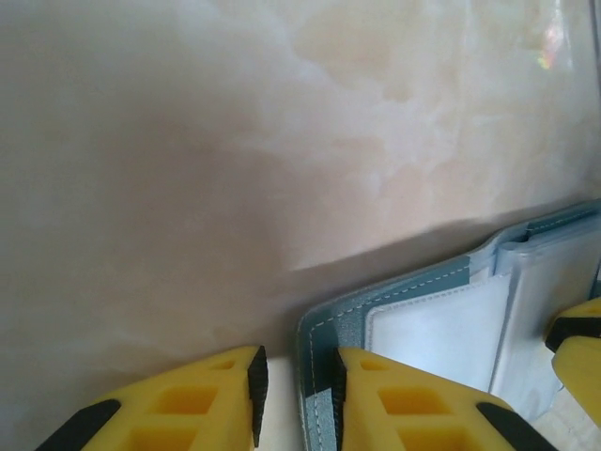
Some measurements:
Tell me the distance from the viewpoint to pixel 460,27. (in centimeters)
Somewhere near 9.4 centimeters.
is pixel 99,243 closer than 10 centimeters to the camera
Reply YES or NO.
YES
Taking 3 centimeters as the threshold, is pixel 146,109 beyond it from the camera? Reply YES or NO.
YES
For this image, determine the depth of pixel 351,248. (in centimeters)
Somewhere near 9.8 centimeters.
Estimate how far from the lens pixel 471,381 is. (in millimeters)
137 millimeters or so.
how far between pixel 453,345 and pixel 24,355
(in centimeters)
About 11.8 centimeters, straight-line.
